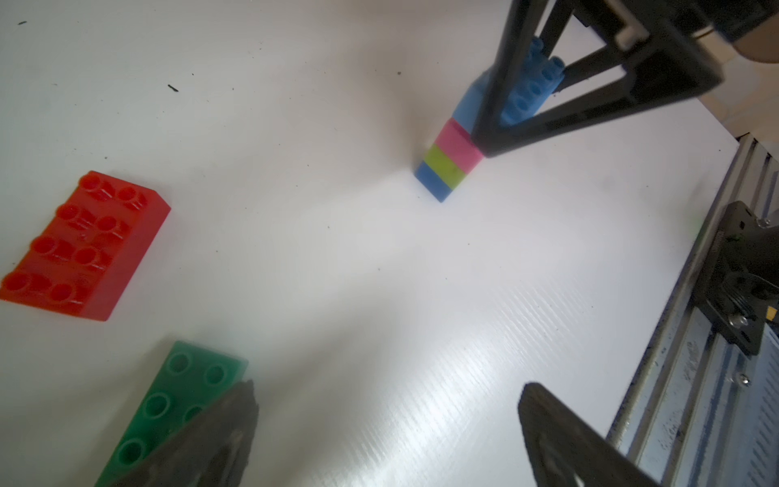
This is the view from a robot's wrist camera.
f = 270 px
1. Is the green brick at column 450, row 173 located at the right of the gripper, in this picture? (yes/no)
yes
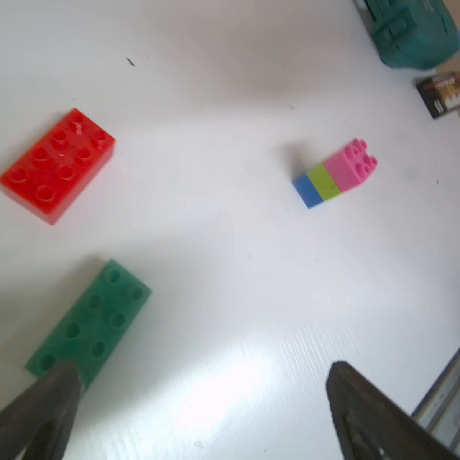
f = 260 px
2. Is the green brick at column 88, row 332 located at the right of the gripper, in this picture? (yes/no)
no
